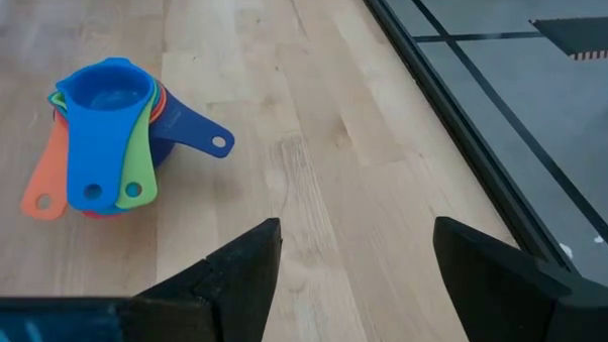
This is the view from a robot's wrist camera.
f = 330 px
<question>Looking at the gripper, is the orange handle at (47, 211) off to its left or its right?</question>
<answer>left</answer>
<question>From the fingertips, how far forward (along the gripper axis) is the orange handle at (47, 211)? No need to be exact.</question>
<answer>0.09 meters</answer>
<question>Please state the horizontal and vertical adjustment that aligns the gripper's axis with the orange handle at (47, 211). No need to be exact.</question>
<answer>0.19 meters to the left and 0.04 meters down</answer>
